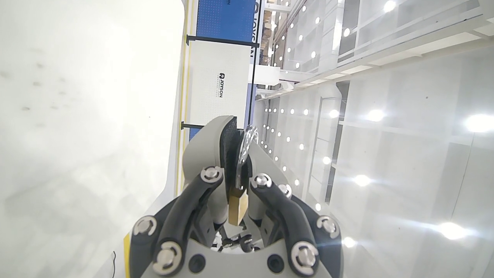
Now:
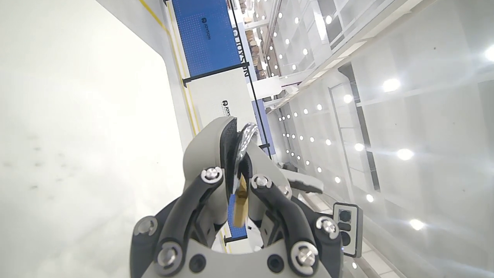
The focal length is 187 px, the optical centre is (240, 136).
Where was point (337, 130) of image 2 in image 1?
[313, 139]
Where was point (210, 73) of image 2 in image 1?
[217, 40]
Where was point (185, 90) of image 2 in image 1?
[186, 47]
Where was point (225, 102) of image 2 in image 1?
[222, 75]
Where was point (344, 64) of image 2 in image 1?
[343, 81]
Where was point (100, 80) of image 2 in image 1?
[122, 10]
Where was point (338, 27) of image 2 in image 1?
[352, 44]
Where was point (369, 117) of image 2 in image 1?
[345, 137]
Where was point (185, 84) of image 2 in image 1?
[188, 41]
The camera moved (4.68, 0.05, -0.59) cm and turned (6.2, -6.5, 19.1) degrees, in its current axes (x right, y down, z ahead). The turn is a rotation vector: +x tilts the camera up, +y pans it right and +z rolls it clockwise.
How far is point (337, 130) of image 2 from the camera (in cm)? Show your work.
Match in image 1: (313, 139)
Lens distortion: small
With the camera's turn undone = (313, 139) rotated by (-6.2, 6.5, -19.1) degrees = (339, 131)
Parallax in x = 339 - 337 = 2 px, too small to triangulate
Depth by eye ≈ 868.2 cm
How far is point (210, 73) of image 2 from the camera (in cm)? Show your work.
Match in image 1: (217, 40)
Lens distortion: small
With the camera's turn undone = (217, 40) rotated by (-6.2, 6.5, -19.1) degrees = (213, 74)
Parallax in x = 213 - 210 = 3 px, too small to triangulate
Depth by eye ≈ 327.9 cm
